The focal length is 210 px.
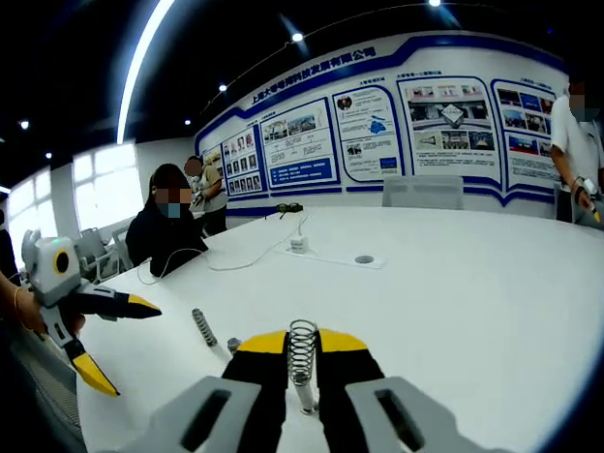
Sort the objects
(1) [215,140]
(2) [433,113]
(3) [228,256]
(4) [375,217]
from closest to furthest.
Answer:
1. (3) [228,256]
2. (4) [375,217]
3. (2) [433,113]
4. (1) [215,140]

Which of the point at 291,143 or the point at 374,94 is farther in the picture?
the point at 291,143

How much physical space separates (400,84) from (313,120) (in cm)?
113.2

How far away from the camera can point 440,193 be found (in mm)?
776

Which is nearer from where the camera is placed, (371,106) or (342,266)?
(342,266)

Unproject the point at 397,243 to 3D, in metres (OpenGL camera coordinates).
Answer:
(0.242, -0.042, -0.477)

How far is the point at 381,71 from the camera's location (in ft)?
5.08

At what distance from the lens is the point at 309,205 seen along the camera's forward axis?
2693 millimetres

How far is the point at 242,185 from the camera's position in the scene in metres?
3.43

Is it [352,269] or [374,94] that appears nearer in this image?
[352,269]

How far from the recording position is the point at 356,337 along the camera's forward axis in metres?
0.21

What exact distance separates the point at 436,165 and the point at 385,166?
0.54m

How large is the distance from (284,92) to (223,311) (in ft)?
9.36

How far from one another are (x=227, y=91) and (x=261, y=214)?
7.865ft

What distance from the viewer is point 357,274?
1.206ft

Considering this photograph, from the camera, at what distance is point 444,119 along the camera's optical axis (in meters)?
1.37

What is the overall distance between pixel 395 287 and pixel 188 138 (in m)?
5.24

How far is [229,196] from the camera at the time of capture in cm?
376.6

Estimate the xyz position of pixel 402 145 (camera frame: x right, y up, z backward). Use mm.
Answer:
(987, 811, -1732)

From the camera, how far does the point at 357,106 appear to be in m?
1.87

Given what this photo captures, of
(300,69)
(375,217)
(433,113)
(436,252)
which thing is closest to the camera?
(436,252)

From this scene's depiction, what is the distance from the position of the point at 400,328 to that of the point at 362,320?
0.05 metres

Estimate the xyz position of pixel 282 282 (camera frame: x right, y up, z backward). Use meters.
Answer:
(-0.038, -0.107, -0.380)
